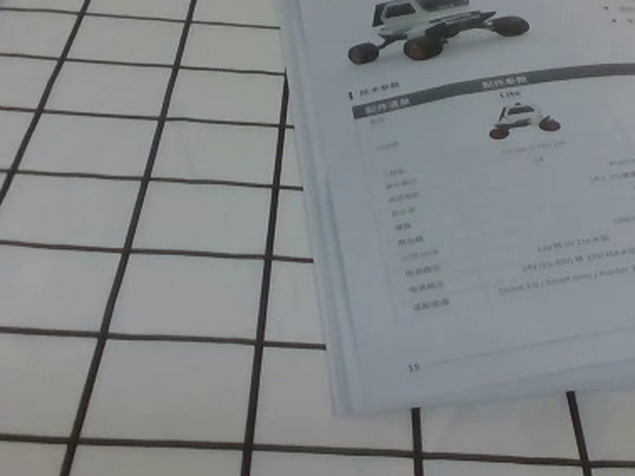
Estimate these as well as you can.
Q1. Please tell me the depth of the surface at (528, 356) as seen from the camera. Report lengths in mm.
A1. Approx. 305 mm.

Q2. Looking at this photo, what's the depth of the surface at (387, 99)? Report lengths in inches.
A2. Approx. 16.0 in.

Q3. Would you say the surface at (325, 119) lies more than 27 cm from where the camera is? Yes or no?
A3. Yes.

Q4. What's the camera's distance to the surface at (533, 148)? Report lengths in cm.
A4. Approx. 37.5 cm.

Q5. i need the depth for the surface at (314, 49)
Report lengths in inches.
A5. Approx. 17.5 in.

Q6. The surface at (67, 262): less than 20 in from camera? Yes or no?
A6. Yes.

